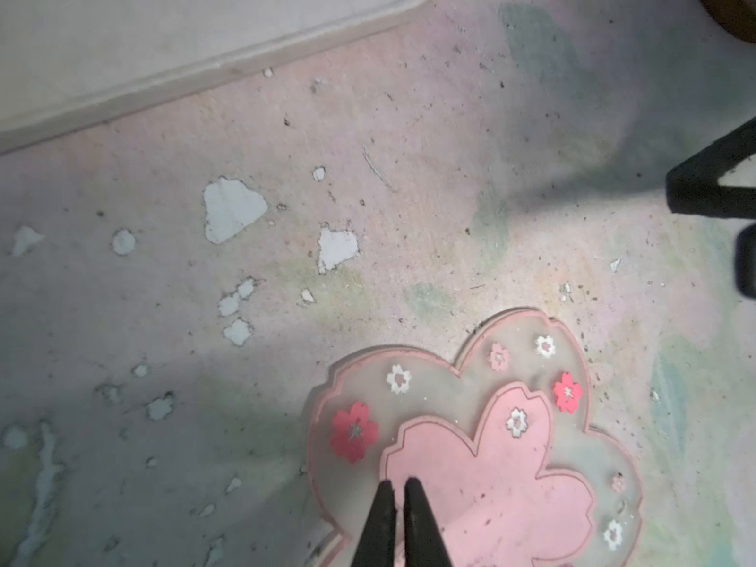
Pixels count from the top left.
Looking at the image, does the pink flower coaster at [486, 471] sit to the right of the end effector? (yes/no)
Answer:
yes
how far till the fingertips are even with the pink flower coaster at [486, 471]
Report lengths in inches. Tell me briefly.
Answer:
About 1.0 in along the axis.
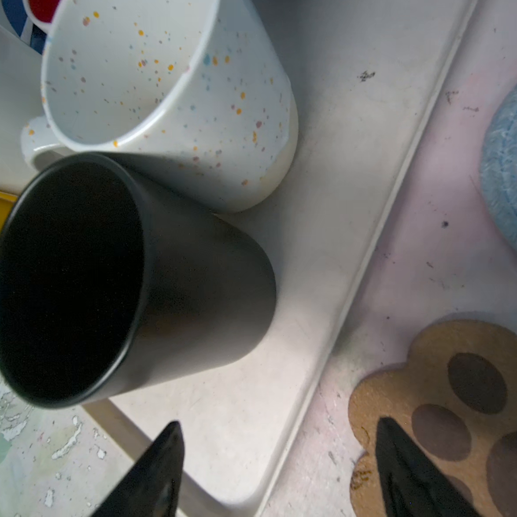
Looking at the image, does the brown paw-shaped coaster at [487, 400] sit to the right of the end effector? (yes/no)
Answer:
yes
how far till the fingertips are even with the brown paw-shaped coaster
Report lengths in inches. Tell me briefly.
Answer:
About 1.1 in along the axis.
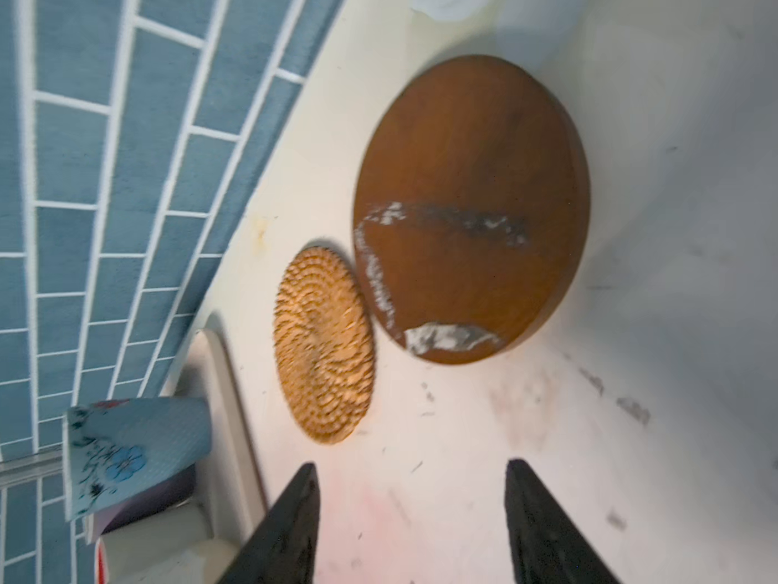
Looking at the image, does the woven tan coaster at [322, 344] sit to the right of the end effector? (yes/no)
Answer:
no
how far till the fingertips are even with the woven tan coaster at [322, 344]
Report lengths in inches. Tell me briefly.
Answer:
About 4.5 in along the axis.
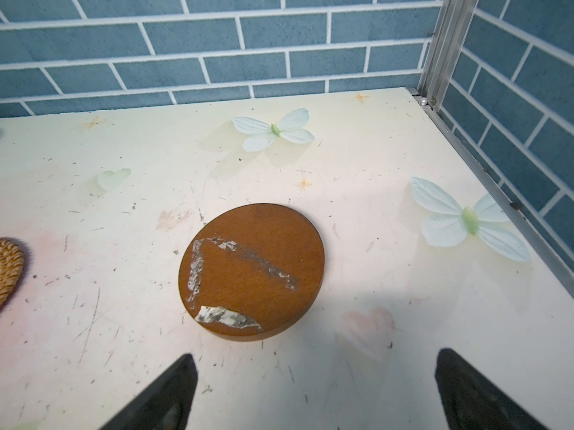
Looking at the image, does the scuffed brown disc sit to the right of the end effector? (yes/no)
Answer:
no
how far till the fingertips are even with the scuffed brown disc
Report lengths in inches. Tell me briefly.
Answer:
About 3.4 in along the axis.
